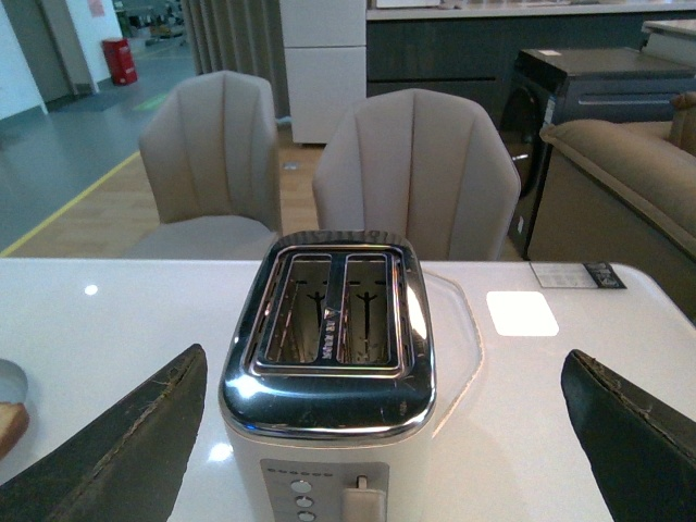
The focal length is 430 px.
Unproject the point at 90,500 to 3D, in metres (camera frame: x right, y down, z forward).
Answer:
(-0.037, 0.034, 0.062)

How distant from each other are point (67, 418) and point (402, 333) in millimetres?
421

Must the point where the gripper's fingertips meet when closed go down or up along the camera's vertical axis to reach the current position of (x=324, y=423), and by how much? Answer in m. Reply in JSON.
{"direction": "down", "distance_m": 0.076}

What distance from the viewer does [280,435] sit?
0.269 meters

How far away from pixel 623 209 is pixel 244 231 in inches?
46.57

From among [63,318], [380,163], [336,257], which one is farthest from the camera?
[380,163]

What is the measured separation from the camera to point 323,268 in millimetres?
427

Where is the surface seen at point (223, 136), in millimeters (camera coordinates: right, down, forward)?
(-410, -426, 1417)

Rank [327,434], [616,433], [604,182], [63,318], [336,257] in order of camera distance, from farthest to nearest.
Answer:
[604,182] → [63,318] → [336,257] → [327,434] → [616,433]

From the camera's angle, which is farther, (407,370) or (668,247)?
(668,247)

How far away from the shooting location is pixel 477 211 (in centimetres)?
107.2

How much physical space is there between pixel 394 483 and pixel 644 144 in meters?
1.425

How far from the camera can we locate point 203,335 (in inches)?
24.19

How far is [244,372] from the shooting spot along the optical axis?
302 mm

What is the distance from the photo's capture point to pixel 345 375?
0.976 ft

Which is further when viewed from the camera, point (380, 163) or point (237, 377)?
point (380, 163)

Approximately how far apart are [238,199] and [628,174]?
122.7 centimetres

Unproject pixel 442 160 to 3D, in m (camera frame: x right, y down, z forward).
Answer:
(0.235, -0.265, 1.083)

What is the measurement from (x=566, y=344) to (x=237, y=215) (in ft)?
3.975

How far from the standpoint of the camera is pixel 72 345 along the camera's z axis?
1.981 ft

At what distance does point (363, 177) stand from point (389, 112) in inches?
6.84

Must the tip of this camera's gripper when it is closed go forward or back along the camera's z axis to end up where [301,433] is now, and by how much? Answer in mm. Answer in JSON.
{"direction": "forward", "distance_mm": 167}

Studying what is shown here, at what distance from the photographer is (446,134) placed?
106.8 centimetres

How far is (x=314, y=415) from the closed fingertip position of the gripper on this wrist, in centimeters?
18.9

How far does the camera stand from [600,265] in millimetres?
733

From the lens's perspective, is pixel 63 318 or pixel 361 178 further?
pixel 361 178

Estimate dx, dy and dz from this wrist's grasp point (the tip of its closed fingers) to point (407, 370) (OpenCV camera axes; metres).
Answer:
(0.033, 0.050, 0.201)
